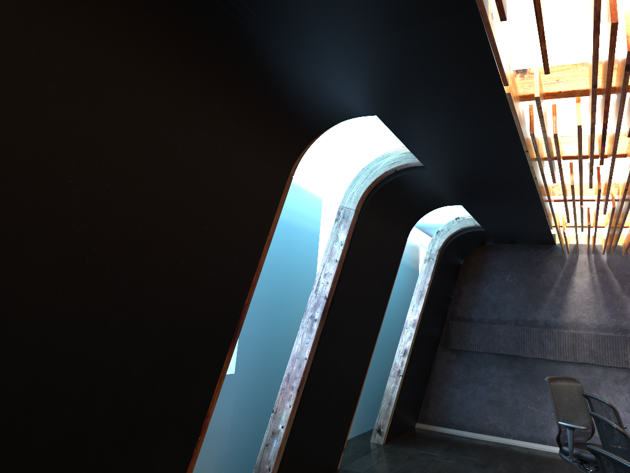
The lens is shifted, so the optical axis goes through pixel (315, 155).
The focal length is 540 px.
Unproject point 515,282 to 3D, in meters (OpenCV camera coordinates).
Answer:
(3.31, 2.10, 8.89)

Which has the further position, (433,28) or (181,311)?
(181,311)

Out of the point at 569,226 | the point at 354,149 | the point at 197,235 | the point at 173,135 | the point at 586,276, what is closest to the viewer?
the point at 173,135

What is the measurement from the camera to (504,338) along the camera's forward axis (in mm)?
8712

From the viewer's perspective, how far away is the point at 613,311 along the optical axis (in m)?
8.19

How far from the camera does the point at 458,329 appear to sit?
9.06 metres

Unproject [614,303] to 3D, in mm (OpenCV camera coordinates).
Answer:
(4558, 2258, 8217)

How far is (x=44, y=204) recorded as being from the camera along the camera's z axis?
2296 millimetres

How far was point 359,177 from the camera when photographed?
17.0 ft

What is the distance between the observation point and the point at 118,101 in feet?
8.24

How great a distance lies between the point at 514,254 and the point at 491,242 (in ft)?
1.40

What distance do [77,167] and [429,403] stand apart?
8242mm

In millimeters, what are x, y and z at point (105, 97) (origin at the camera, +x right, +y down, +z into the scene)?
(-950, -265, 2446)

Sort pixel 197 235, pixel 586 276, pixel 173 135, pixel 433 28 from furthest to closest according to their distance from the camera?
pixel 586 276, pixel 197 235, pixel 173 135, pixel 433 28

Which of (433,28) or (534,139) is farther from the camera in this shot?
(534,139)

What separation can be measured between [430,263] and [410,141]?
4178 millimetres

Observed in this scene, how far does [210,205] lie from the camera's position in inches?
127

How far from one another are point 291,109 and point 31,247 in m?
1.75

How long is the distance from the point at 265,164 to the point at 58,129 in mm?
1553

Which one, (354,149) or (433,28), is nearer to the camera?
(433,28)

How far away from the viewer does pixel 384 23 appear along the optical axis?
8.46ft

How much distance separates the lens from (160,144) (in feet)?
9.15

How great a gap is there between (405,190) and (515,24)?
2431 millimetres
